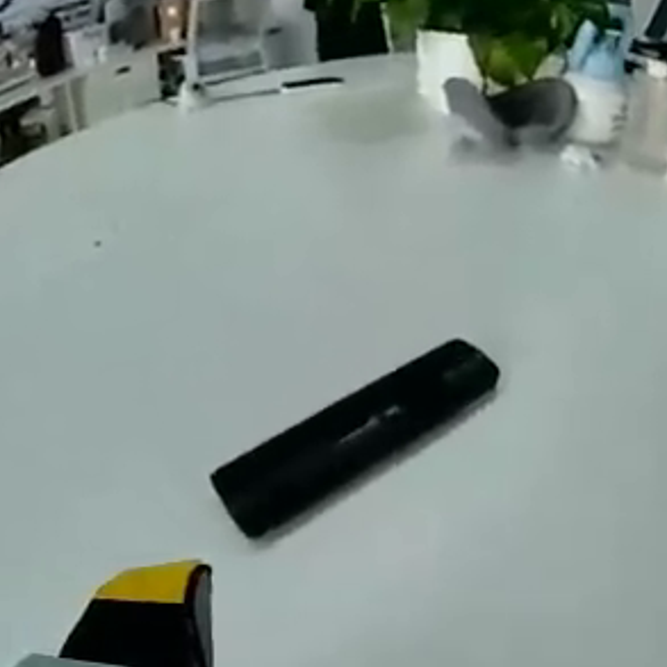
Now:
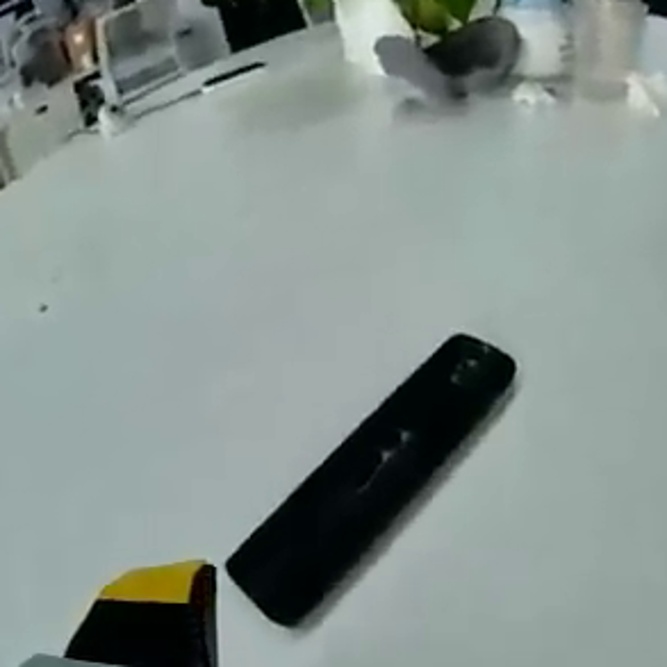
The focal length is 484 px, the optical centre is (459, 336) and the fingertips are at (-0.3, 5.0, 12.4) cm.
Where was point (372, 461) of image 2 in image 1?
[361, 420]
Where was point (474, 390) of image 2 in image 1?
[459, 387]
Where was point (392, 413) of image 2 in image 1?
[386, 388]
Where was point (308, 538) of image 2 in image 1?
[291, 469]
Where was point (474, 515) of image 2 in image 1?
[436, 486]
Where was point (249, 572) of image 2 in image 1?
[232, 489]
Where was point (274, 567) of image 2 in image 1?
[255, 490]
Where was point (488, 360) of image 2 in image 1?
[477, 365]
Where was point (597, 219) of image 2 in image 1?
[609, 272]
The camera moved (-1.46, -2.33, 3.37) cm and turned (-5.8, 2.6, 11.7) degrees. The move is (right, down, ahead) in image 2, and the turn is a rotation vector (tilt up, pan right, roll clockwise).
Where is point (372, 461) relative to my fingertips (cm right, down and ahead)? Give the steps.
Same point in image 1: (361, 420)
Lens distortion: small
Without the rotation = (361, 420) rotated by (5.8, -2.6, -11.7) degrees = (354, 391)
Parallax in y = 391 - 461 = -70 px
Pixels from centre = 391 - 336 = 55 px
Depth = (focal length * move down - pixels from centre * move ahead) / parallax = (484 * (-2.33) - 55 * 3.37) / (-70) = (-1127.72 - 185.35) / (-70) = -1313.07 / (-70) = 18.8 cm
Right of the camera ~ -3.5 cm
Down from the camera ~ 5.1 cm
Offset = (right, down, depth) - fingertips = (-3.5, 5.1, 18.8) - (-0.3, 5.0, 12.4) = (-3.2, 0.1, 6.4) cm
Between the fingers? no
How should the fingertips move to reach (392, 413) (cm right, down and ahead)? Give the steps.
Same point in image 1: (386, 388)
Lens distortion: small
Without the rotation = (386, 388) rotated by (5.8, -2.6, -11.7) degrees = (371, 355)
Parallax in y = 355 - 413 = -58 px
Pixels from centre = 355 - 336 = 19 px
Depth = (focal length * move down - pixels from centre * move ahead) / parallax = (484 * (-2.33) - 19 * 3.37) / (-58) = (-1127.72 - 64.03) / (-58) = -1191.75 / (-58) = 20.5 cm
Right of the camera = (x - centre x) * depth / focal length = (392 - 459) * 20.5 / 484 = -2.8 cm
Down from the camera = (y - centre y) * depth / focal length = (413 - 336) * 20.5 / 484 = 3.3 cm
Offset = (right, down, depth) - fingertips = (-2.8, 3.3, 20.5) - (-0.3, 5.0, 12.4) = (-2.5, -1.7, 8.1) cm
Between the fingers? no
